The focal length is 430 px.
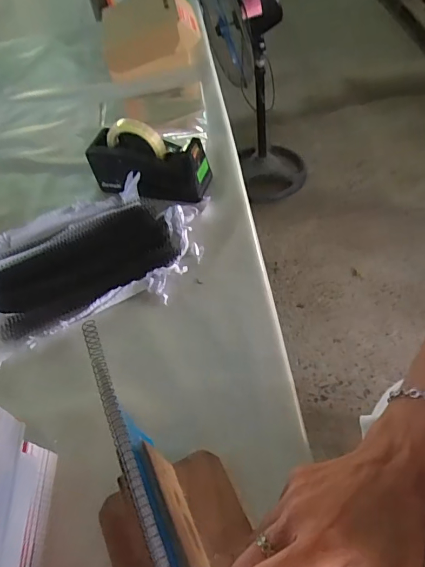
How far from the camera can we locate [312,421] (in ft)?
4.234

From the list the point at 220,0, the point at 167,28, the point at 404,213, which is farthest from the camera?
the point at 404,213

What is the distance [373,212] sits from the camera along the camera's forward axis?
1743 millimetres

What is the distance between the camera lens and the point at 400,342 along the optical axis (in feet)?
4.499

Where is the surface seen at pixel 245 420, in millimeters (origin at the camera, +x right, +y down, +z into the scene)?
(39, 161, 508)

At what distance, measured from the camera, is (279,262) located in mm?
1615

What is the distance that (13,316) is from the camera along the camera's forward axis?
625 mm

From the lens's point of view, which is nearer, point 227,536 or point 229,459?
point 227,536

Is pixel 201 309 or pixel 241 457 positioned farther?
pixel 201 309

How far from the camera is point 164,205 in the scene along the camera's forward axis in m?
0.732

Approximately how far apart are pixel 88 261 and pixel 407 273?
1209 millimetres

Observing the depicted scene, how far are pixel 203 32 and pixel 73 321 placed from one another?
2.590 ft

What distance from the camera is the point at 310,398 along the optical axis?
4.358ft

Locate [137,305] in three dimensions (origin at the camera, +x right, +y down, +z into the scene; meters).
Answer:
(-0.110, 0.033, 0.629)

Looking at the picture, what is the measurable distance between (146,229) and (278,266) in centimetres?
98.0

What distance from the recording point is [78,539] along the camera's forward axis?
459 millimetres

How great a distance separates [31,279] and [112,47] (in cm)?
59.8

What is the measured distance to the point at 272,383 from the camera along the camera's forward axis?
0.531m

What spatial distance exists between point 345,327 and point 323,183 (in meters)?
0.684

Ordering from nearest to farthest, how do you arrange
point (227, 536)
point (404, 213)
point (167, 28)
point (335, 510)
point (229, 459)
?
1. point (335, 510)
2. point (227, 536)
3. point (229, 459)
4. point (167, 28)
5. point (404, 213)

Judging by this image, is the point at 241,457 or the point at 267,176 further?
the point at 267,176

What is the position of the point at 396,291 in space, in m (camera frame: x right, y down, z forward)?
(0.631, 0.029, 1.482)

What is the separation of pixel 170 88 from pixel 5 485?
94.2 cm
